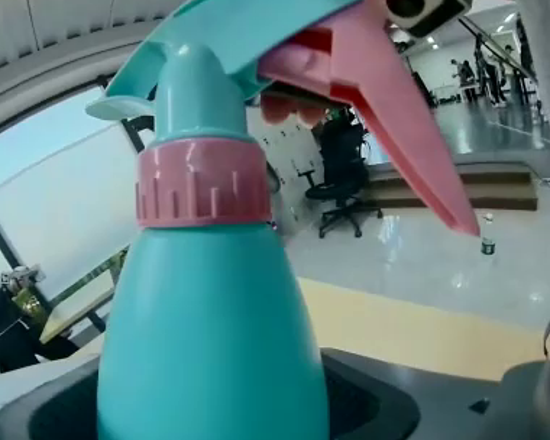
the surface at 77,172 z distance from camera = 160 cm
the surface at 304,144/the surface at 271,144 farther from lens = the surface at 304,144
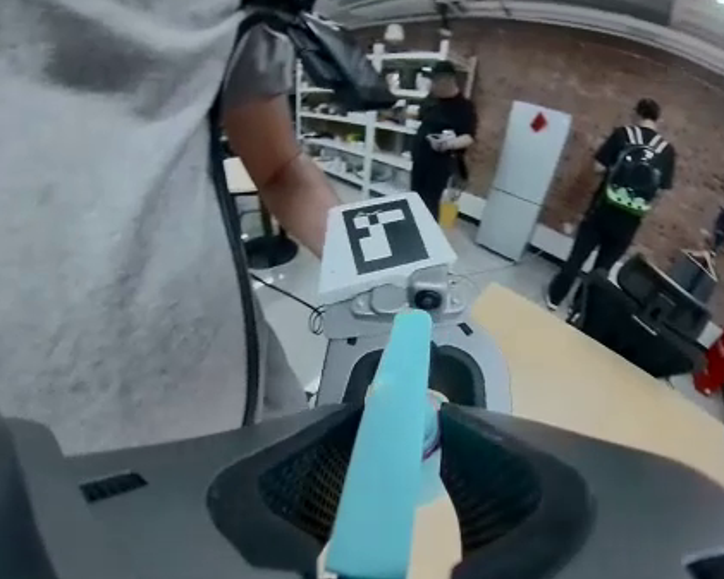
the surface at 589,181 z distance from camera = 185 cm
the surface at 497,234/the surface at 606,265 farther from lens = the surface at 497,234
